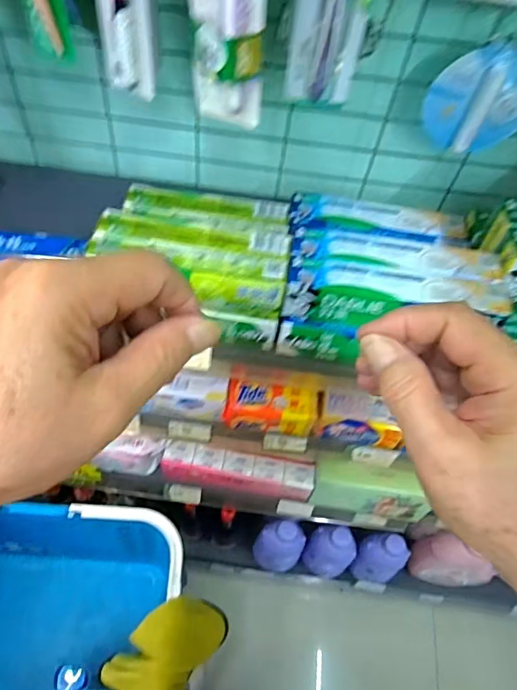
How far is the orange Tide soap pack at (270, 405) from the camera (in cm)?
66.7
